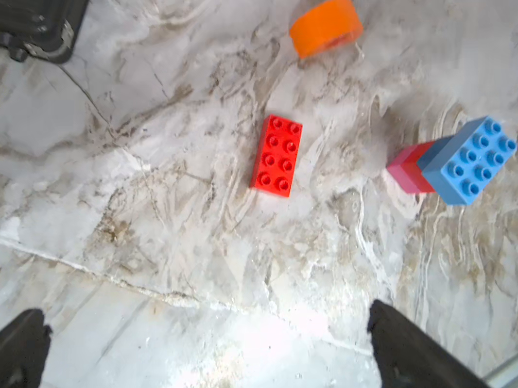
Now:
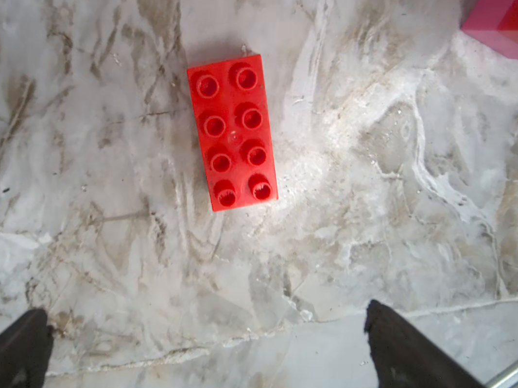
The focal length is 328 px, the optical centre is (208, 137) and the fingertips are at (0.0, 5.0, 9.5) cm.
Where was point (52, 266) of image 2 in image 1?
[139, 186]
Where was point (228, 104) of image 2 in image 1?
[282, 137]
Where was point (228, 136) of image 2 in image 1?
[277, 150]
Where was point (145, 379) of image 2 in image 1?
[144, 309]
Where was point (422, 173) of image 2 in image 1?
[359, 236]
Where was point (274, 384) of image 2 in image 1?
[231, 365]
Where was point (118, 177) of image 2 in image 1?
[205, 154]
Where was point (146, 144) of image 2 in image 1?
[228, 144]
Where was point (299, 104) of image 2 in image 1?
[307, 164]
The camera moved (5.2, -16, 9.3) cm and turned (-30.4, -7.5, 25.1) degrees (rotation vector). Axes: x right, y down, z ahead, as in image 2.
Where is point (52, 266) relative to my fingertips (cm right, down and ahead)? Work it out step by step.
Same point in image 1: (139, 186)
Lens distortion: small
Corrected for the turn = (139, 186) rotated by (30.4, 7.5, -25.1) degrees = (169, 28)
Shift in y = 28 - 266 = -238 px
Pixels from centre = 28 - 137 = -109 px
Depth = (focal length · move down - pixels from centre · move ahead) / shift = (328 · (-16) - (-109) · 9.3) / (-238) = (-5248 - (-1013.7)) / (-238) = -4234.3 / (-238) = 17.8 cm
Right of the camera ≈ -8.5 cm
Down from the camera ≈ 6.5 cm
From the fingertips = (right, down, depth) - fingertips = (-8.5, 6.5, 17.8) - (0.0, 5.0, 9.5) = (-8.5, 1.5, 8.3) cm
Between the fingers? no
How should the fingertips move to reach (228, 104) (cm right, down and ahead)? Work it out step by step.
Same point in image 1: (282, 137)
Lens distortion: small
Corrected for the turn = (282, 137) rotated by (30.4, 7.5, -25.1) degrees = (294, -107)
Shift in y = -107 - 104 = -211 px
Pixels from centre = -107 - 137 = -244 px
Depth = (focal length · move down - pixels from centre · move ahead) / shift = (328 · (-16) - (-244) · 9.3) / (-211) = (-5248 - (-2269.2)) / (-211) = -2978.8 / (-211) = 14.1 cm
Right of the camera = (x - centre x) · depth / focal length = (228 - 208) · 14.1 / 328 = 0.9 cm
Down from the camera = (y - centre y) · depth / focal length = (104 - 137) · 14.1 / 328 = -1.4 cm
From the fingertips = (right, down, depth) - fingertips = (0.9, -1.4, 14.1) - (0.0, 5.0, 9.5) = (0.9, -6.4, 4.6) cm
Between the fingers? no
